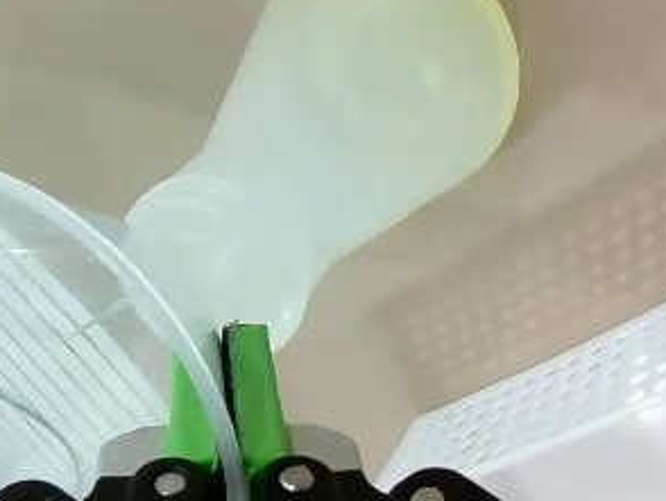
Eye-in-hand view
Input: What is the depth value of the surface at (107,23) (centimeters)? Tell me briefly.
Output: From the viewpoint of this photo, the surface at (107,23) is 36.0 centimeters away.
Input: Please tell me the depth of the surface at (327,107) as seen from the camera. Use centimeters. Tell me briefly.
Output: From where the picture was taken, the surface at (327,107) is about 30.8 centimeters away.
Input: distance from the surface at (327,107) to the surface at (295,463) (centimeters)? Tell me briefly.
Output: The surface at (327,107) and the surface at (295,463) are 21.3 centimeters apart.
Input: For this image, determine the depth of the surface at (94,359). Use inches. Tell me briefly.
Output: The estimated depth of the surface at (94,359) from the camera is 6.2 inches.
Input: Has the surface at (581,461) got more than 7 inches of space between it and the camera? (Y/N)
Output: Y.
